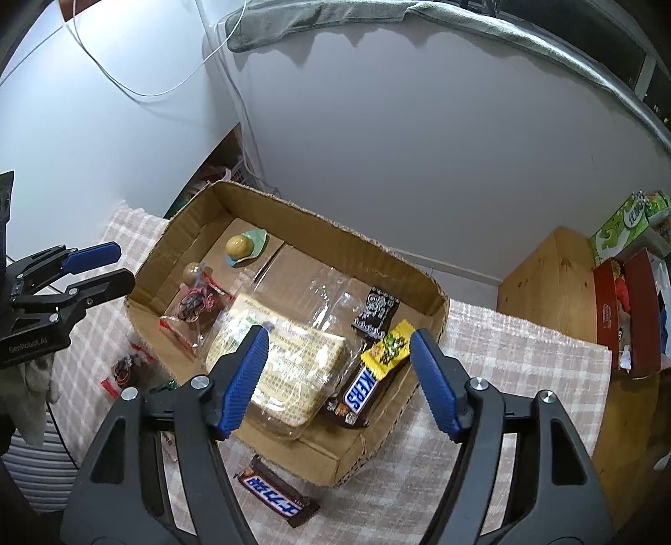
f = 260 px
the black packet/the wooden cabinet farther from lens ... wooden cabinet
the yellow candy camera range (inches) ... 7.3
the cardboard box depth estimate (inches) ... 7.4
